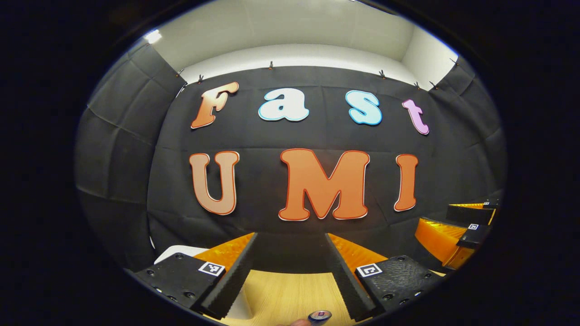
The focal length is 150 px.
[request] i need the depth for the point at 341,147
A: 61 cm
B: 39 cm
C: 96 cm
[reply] A
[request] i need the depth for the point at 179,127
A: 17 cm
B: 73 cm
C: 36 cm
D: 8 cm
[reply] B
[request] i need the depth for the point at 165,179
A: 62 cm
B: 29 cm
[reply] A
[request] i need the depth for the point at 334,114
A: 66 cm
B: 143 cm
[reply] A
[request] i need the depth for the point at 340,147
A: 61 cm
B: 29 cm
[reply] A
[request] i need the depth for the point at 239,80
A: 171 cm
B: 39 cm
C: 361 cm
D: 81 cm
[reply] D
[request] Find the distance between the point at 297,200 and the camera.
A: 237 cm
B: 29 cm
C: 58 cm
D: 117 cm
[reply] C
